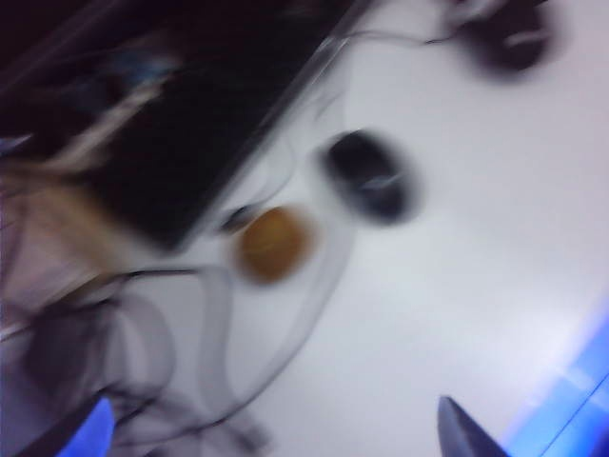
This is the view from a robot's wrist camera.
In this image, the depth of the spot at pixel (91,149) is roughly 45 cm.
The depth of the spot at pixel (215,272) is 40 cm.
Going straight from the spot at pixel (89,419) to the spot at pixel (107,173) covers 40 cm.
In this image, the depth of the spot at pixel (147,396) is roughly 37 cm.
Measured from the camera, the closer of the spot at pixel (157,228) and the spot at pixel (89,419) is the spot at pixel (89,419).
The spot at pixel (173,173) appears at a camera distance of 42 cm.
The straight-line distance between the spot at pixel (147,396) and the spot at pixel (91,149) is 26 cm.
